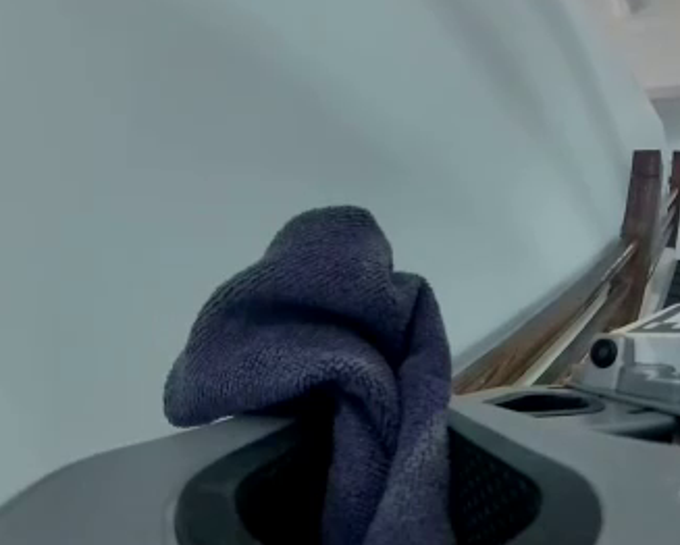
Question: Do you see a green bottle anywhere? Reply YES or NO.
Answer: NO.

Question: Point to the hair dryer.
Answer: I can't see the hair dryer here.

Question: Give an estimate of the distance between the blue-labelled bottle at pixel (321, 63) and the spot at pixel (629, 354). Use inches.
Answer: There isn't a blue-labelled bottle in this view.

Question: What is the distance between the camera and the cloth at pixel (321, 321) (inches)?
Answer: The distance from the camera to the cloth at pixel (321, 321) comes out to 3.7 inches.

